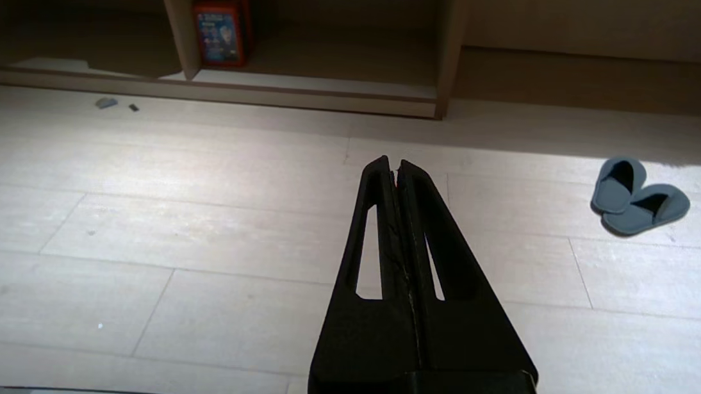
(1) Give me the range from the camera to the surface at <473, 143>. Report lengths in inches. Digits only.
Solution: 48.5
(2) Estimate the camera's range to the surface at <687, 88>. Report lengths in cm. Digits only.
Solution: 146.3
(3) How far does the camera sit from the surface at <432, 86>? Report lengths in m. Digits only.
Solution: 1.311
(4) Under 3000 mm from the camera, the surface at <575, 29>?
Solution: yes
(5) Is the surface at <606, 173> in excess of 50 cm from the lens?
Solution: yes
